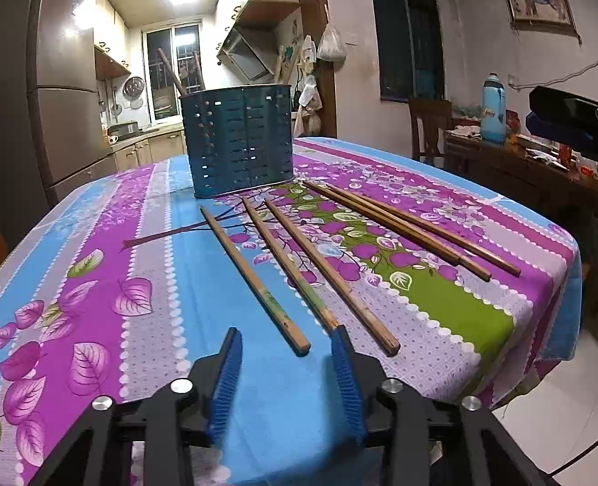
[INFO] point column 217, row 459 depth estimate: 7.9 cm.
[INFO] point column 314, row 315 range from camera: 15.3 cm.
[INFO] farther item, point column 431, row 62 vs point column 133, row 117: Point column 133, row 117.
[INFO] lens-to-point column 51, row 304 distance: 15.7 cm.
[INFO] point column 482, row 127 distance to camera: 105.6 cm.
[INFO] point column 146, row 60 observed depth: 254.0 cm.
